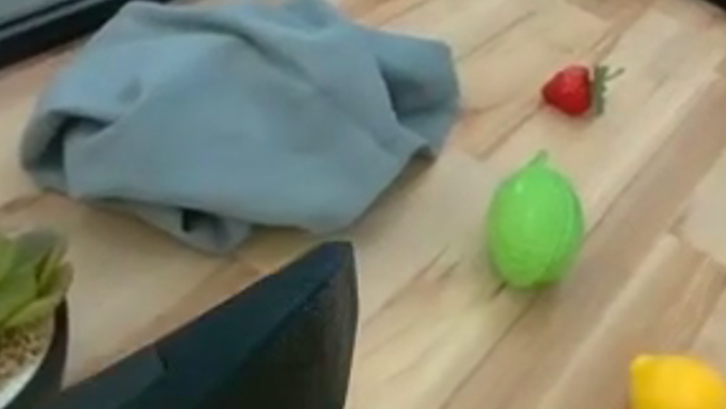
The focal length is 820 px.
- In the actual world, point (255, 382) is how far from point (206, 212)? (in inches) Tell me briefly.
- Straight-line distance, point (255, 382) to point (206, 212): 13.7 inches.
- What's the 3D distance point (717, 184) to point (303, 204)? (in inches) Use a full sentence.
- The straight-line distance between point (717, 184) and point (303, 204) is 10.6 inches.
- Find the distance between point (465, 331) and the camera. (in inches) Use a full sentence.
- The estimated depth of point (465, 331) from the camera is 15.9 inches.
